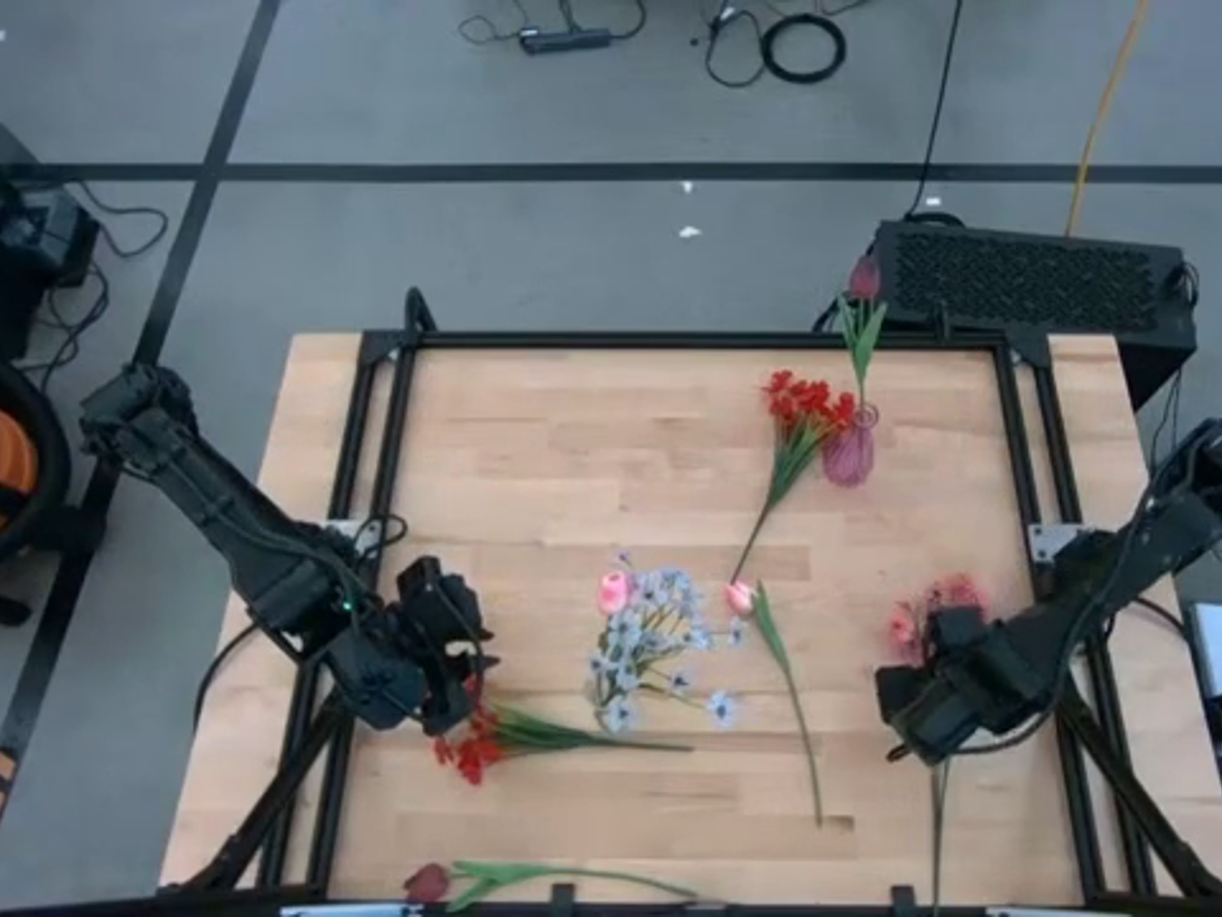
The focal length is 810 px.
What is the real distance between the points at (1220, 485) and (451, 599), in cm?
69.1
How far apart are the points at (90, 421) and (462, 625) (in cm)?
38.0
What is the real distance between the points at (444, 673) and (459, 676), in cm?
1.5
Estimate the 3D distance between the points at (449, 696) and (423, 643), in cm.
5.6
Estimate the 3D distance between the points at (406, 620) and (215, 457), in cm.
25.3
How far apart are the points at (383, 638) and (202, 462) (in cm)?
21.4
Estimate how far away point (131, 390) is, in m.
0.732
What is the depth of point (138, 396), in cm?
73.3
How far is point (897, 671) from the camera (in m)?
0.873
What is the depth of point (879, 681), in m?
0.874
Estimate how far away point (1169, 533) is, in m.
0.648
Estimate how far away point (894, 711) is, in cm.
85.6
